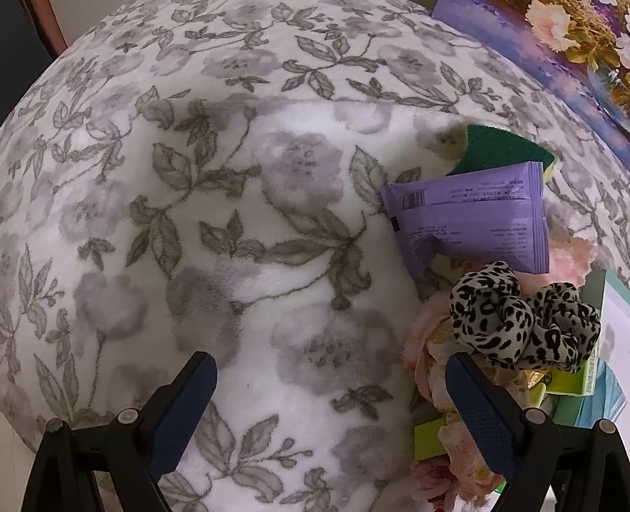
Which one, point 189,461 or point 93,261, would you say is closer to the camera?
point 189,461

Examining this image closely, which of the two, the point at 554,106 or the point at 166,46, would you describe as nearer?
the point at 166,46

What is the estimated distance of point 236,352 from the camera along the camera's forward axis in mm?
162

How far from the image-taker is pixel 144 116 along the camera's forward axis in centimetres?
19.7

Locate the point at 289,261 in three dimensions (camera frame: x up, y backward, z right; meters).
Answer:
(-0.004, -0.180, -0.016)

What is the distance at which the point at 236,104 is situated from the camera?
0.194 meters

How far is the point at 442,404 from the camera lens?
12.1 cm

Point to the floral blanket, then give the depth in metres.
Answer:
[235,232], 0.183 metres

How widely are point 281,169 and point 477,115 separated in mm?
200

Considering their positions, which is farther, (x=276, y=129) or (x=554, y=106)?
(x=554, y=106)

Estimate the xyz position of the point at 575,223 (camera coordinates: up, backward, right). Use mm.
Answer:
(38, -208, 260)

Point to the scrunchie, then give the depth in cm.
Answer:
(522,323), 10.2 cm

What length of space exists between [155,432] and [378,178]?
0.640 feet

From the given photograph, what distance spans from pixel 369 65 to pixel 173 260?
24.5cm

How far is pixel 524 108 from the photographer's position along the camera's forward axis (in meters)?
0.250

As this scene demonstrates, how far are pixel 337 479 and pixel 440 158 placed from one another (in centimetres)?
24.4

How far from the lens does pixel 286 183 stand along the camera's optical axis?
19.5 cm

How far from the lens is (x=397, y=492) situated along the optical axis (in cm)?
14.0

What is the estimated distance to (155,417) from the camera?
6.7 cm
